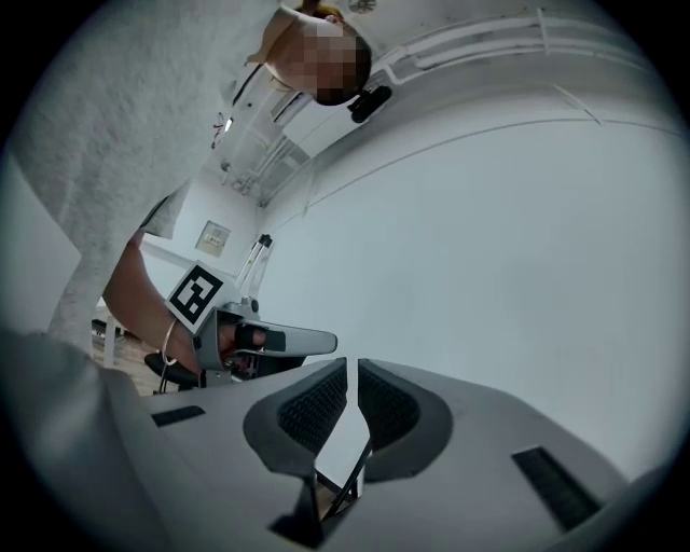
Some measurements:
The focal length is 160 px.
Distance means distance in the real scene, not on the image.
What's the distance between pixel x=319, y=142 and pixel x=367, y=197? Tell me briefly.
=> 1.1 metres
What's the distance between pixel x=375, y=283 and pixel x=431, y=355? Tell me briefly.
=> 0.4 metres
What's the distance between pixel x=354, y=143 and pixel x=325, y=155? Tell me briefly.
=> 0.5 metres
Is pixel x=367, y=197 more distant from the camera than 0.6 metres?
=> Yes
Which object has the greater depth, pixel x=302, y=174 or pixel x=319, y=142? Tell me briefly.
=> Pixel x=302, y=174 is more distant.
